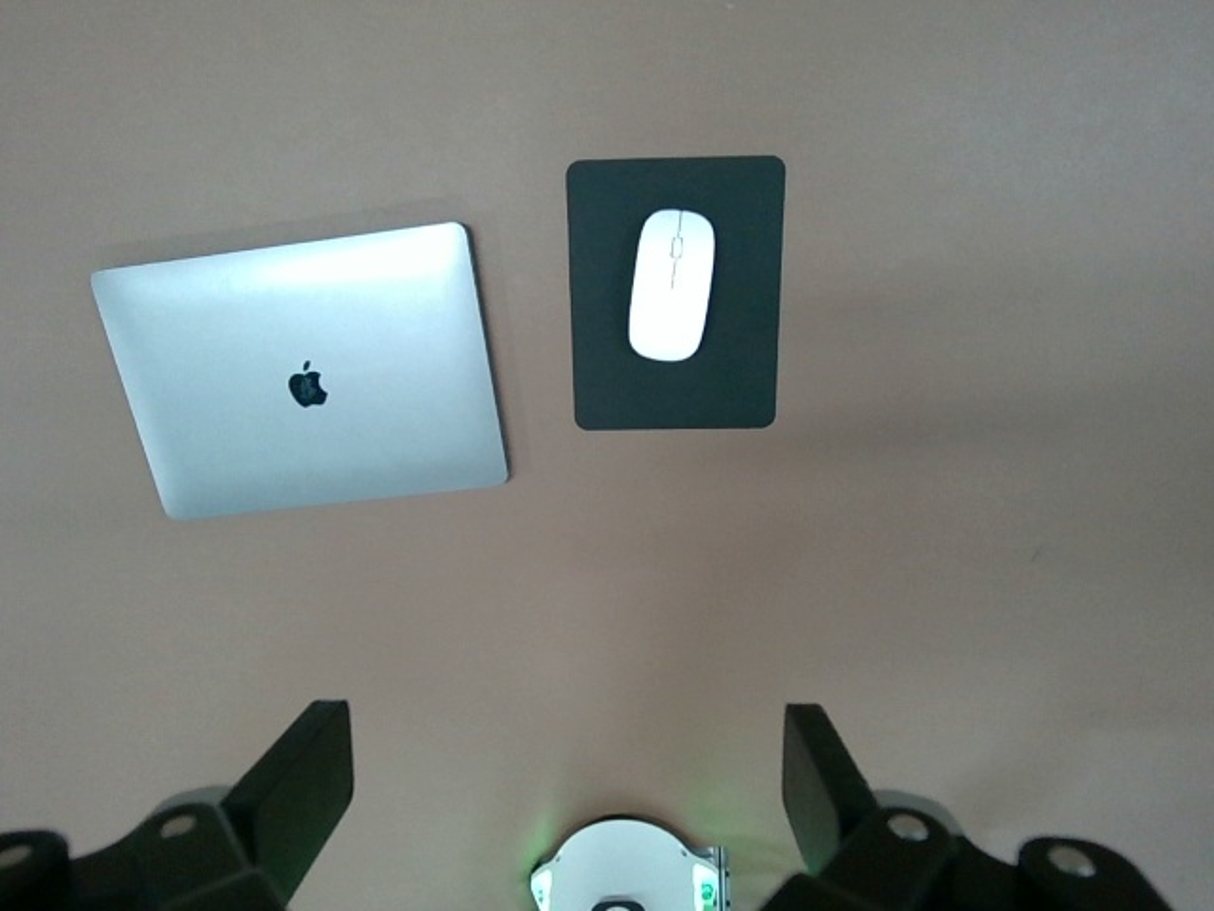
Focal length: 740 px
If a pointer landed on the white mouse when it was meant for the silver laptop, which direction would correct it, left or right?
left
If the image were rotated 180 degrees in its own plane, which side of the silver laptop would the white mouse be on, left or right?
left
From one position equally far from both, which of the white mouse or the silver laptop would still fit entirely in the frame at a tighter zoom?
the white mouse
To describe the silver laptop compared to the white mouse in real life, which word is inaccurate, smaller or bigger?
smaller
